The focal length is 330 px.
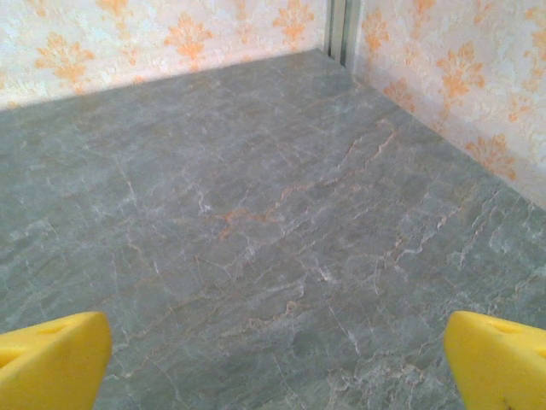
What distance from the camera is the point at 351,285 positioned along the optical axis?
198mm

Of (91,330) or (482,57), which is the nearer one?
(91,330)

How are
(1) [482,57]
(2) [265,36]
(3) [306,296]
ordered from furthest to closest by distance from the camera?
(2) [265,36]
(1) [482,57]
(3) [306,296]

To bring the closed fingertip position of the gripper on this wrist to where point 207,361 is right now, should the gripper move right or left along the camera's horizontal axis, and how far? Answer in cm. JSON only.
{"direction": "left", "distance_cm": 3.5}

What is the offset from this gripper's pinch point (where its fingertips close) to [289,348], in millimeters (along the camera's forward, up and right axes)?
(79, -41, 6)

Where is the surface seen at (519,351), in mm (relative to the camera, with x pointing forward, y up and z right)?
(68, -30, 50)

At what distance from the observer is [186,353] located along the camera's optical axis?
0.564 ft

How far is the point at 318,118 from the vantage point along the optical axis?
1.098ft

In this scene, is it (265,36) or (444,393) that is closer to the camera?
(444,393)

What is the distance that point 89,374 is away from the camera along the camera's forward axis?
3.32 inches

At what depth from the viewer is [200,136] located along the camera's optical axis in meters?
0.318

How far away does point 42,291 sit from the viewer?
20.1 cm

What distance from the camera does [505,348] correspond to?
7.1cm

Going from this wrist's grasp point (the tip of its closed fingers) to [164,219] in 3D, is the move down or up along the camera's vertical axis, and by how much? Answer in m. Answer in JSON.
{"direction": "up", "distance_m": 0.023}

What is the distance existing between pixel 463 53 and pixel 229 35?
0.903 ft

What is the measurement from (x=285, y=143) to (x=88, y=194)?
6.66 inches

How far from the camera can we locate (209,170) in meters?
0.279

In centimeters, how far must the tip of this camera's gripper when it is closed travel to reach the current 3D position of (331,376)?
8.9

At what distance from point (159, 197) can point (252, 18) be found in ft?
0.964

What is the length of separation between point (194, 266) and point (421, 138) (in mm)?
229

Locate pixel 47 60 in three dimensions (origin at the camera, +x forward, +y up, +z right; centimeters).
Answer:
(36.9, 15.9, -25.6)

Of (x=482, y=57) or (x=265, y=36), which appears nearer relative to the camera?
(x=482, y=57)

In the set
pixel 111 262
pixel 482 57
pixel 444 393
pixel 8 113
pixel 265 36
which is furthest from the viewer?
pixel 265 36

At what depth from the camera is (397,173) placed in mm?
269

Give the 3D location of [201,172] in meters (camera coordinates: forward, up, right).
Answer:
(0.278, 0.024, -0.062)

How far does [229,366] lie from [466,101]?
1.069 feet

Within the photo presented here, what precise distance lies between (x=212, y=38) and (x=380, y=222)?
13.05 inches
